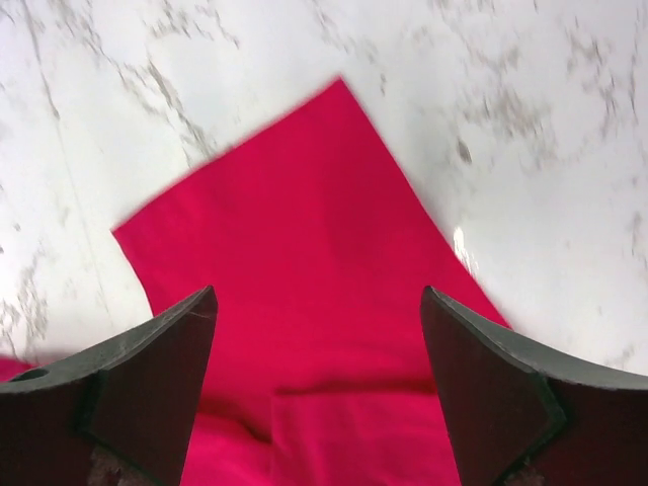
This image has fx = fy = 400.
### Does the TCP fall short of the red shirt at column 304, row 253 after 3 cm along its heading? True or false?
true

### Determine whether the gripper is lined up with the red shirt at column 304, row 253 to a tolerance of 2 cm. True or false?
false

